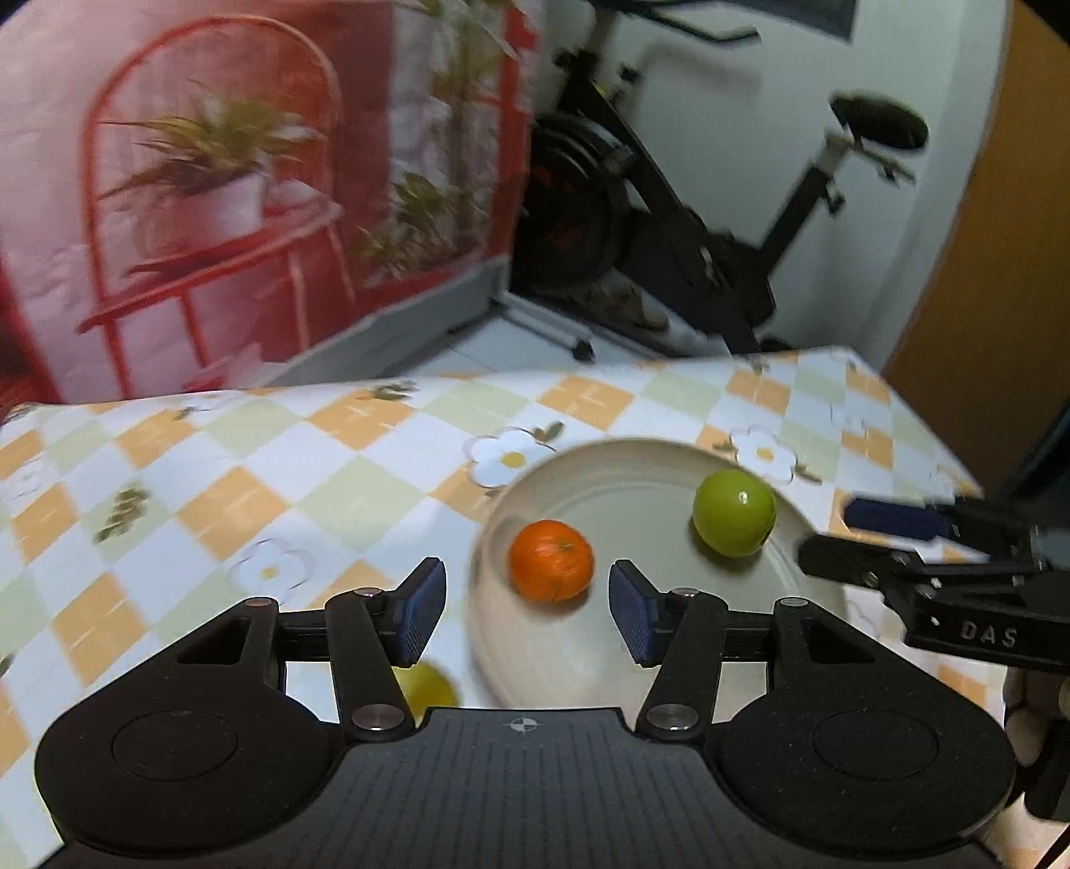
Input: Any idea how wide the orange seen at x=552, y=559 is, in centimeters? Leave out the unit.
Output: 3.9
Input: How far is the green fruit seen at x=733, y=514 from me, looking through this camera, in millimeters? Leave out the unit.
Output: 244
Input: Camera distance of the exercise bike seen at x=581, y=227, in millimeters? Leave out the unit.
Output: 1151
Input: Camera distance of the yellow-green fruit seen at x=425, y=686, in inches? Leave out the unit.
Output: 6.7
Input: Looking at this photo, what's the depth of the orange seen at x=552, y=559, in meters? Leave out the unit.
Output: 0.221
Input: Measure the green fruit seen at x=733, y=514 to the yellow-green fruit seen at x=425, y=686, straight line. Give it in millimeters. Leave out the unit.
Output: 172
